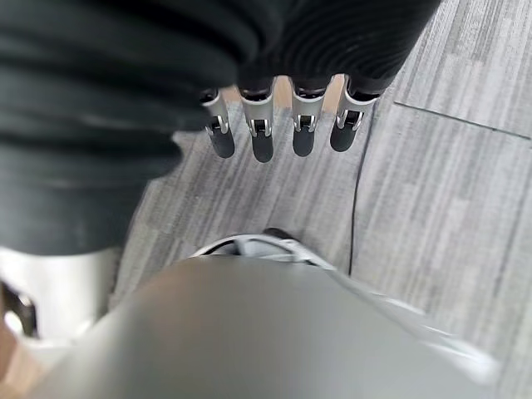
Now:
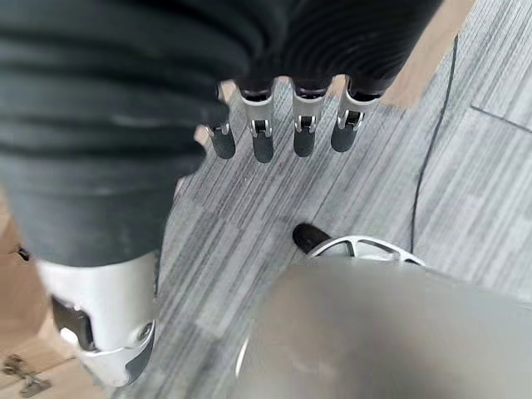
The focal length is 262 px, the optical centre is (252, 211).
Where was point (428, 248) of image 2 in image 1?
[376, 239]
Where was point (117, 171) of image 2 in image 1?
on the gripper
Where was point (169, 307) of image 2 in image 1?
hidden
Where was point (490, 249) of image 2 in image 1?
[433, 232]
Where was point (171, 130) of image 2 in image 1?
on the gripper
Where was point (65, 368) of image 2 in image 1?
out of view
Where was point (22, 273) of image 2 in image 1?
out of view
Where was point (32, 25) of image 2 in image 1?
on the gripper
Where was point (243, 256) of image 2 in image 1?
hidden
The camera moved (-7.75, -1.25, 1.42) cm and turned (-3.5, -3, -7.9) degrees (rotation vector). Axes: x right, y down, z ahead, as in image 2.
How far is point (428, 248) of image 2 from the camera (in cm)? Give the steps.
In image 1: (376, 239)
Lens distortion: small
Corrected for the turn = (376, 239) rotated by (3.5, 3, 7.9) degrees = (388, 241)
Shift in x = 388 − 428 = -40 px
Pixels from centre = 388 − 252 = 136 px
Depth = (focal length × move right − pixels from centre × move ahead) / shift = (262 × (-7.75) − 136 × 1.42) / (-40) = (-2030.5 − 193.12) / (-40) = -2223.62 / (-40) = 55.6 cm
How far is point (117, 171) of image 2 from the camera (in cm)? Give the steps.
In image 1: it moves with the camera, so can't triangulate
Estimated depth ≈ 5.5 cm
